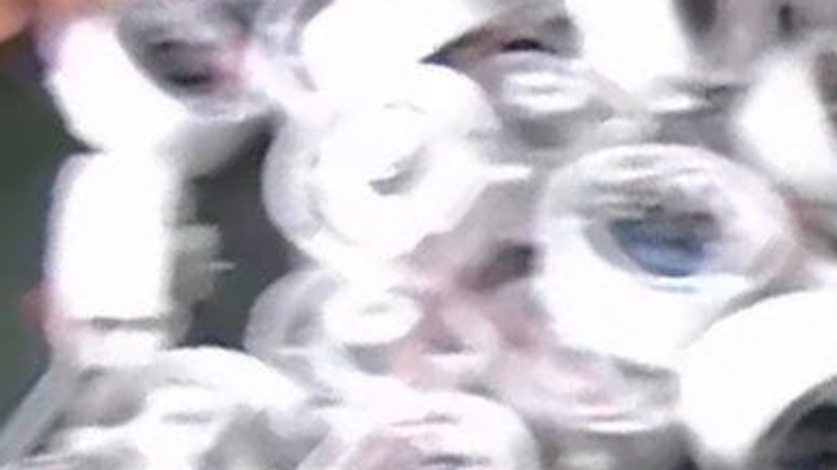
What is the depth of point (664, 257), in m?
0.398
